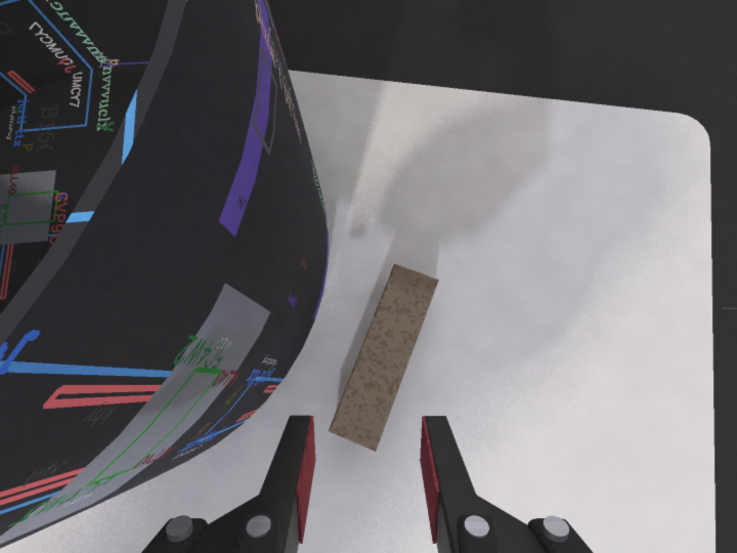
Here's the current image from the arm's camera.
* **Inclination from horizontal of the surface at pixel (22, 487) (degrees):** 89
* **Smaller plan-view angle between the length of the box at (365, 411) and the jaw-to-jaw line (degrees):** 68
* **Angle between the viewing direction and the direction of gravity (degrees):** 14
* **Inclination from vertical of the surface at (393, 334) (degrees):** 90
